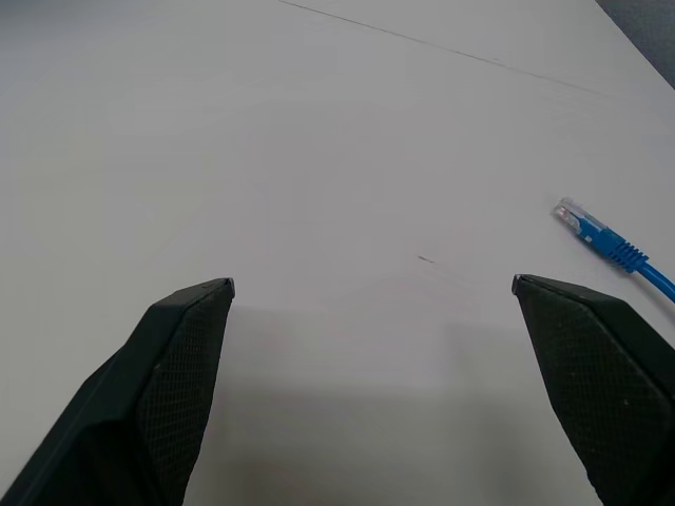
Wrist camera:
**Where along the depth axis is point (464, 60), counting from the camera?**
297mm

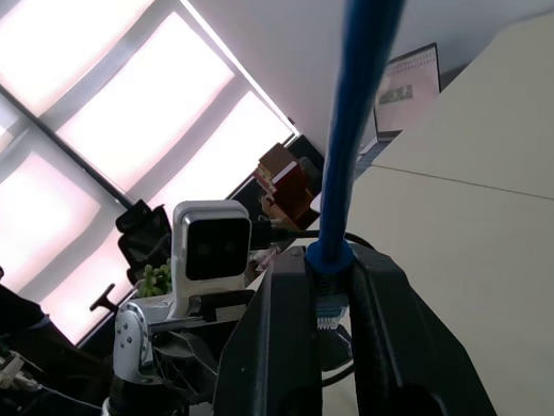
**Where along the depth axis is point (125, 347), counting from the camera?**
320mm

